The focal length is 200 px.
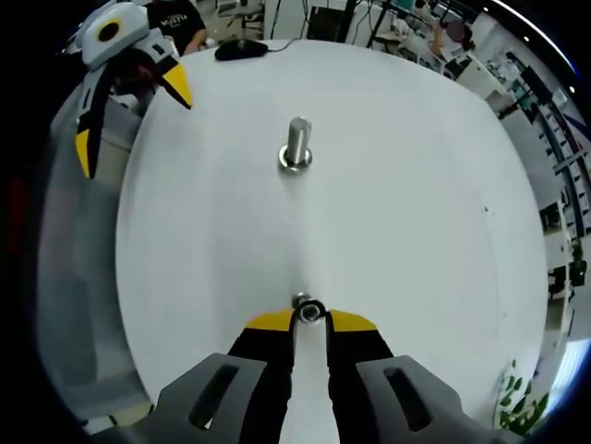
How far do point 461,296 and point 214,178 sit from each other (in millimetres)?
353

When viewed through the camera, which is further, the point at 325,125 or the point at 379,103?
the point at 379,103

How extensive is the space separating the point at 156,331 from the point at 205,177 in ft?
0.611

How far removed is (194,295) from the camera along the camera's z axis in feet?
0.543

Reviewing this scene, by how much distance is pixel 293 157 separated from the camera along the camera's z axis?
0.187 meters

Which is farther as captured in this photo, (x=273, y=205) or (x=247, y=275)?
(x=273, y=205)

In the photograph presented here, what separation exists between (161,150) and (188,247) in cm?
14.9

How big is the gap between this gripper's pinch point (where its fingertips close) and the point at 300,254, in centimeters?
7.1

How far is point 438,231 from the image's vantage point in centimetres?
21.3

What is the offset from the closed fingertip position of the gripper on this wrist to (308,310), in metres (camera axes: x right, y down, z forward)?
(0.001, -0.003, 0.002)

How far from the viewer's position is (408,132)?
10.00 inches

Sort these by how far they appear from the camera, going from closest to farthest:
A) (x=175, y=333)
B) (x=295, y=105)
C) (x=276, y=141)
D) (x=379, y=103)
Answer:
(x=175, y=333), (x=276, y=141), (x=295, y=105), (x=379, y=103)

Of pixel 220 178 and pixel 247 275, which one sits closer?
pixel 247 275

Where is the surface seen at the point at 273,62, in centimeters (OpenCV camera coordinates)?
(-5.4, -30.7, 27.1)

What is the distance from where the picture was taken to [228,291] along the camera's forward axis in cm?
17.1

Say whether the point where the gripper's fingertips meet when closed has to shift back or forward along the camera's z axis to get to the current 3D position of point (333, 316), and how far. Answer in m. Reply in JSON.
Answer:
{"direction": "back", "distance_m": 0.028}

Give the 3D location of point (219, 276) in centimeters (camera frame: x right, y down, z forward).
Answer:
(-8.0, 4.9, 17.4)

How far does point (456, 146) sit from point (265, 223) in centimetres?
37.7

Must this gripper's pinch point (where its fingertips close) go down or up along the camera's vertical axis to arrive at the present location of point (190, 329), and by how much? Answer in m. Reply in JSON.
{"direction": "down", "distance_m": 0.044}

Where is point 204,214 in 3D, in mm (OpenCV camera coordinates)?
(-103, -12, 188)

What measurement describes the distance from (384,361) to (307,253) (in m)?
0.139

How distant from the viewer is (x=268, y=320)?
89mm

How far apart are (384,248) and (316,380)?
0.523 feet

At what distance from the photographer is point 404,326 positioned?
17.7cm

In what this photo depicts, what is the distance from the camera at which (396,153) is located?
0.779 feet

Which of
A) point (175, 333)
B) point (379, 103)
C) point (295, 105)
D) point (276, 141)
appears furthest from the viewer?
point (379, 103)

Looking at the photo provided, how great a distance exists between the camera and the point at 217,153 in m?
0.208
